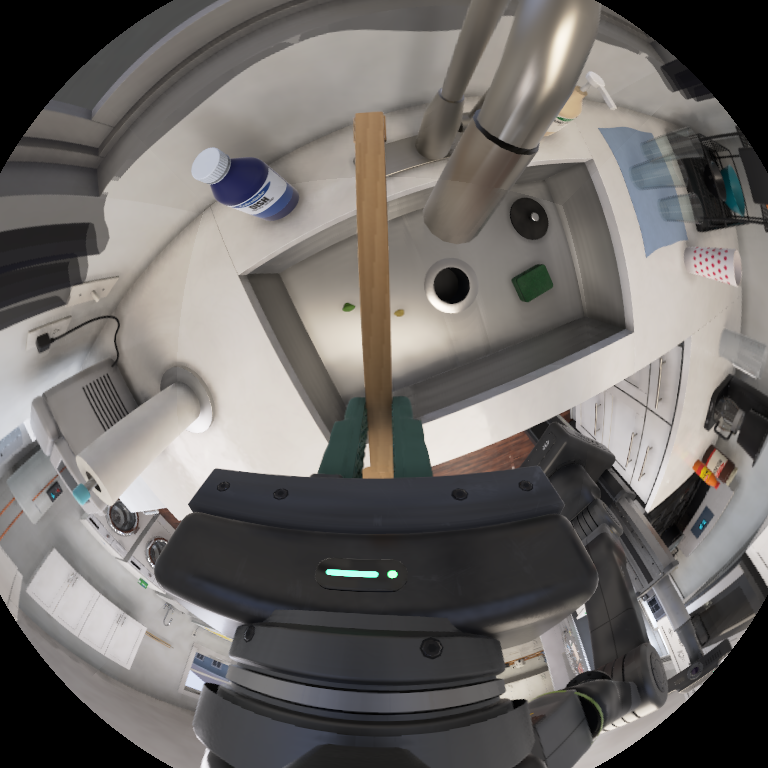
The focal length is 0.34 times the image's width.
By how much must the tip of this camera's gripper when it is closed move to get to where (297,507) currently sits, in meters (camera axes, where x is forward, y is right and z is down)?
(-0.100, -0.021, 0.016)

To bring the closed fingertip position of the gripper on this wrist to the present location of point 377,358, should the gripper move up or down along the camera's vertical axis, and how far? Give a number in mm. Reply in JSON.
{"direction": "up", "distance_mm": 30}

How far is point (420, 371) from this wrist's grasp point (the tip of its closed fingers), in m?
0.50

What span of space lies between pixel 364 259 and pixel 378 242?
0.44 inches

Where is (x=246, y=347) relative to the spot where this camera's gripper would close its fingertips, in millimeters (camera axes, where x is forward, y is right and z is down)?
(260, -242, -82)

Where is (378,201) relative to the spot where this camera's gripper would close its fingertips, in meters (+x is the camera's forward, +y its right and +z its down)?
(-0.052, 0.000, -0.108)

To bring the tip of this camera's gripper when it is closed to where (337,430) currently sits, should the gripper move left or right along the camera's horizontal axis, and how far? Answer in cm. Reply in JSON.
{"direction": "left", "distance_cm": 2.0}

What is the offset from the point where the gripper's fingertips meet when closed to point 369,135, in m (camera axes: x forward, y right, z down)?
(-0.068, -0.005, -0.147)

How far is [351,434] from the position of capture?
0.12 m

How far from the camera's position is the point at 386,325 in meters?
0.14

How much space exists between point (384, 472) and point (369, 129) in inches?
8.32

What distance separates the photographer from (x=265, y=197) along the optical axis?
24.5 cm

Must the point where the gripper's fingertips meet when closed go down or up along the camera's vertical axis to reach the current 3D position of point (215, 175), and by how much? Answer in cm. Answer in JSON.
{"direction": "up", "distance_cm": 21.3}

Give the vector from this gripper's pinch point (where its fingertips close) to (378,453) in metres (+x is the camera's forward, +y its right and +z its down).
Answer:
(0.003, -0.001, 0.028)

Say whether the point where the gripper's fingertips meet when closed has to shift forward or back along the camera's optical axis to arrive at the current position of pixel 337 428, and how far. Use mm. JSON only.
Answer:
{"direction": "back", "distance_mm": 38}

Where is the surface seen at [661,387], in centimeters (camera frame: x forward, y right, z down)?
(58.1, 101.5, 1.3)

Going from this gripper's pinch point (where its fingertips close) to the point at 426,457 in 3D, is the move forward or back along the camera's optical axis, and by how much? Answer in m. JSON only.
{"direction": "back", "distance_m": 0.061}

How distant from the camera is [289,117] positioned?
204mm

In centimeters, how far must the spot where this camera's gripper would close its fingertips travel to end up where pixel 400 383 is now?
50.5
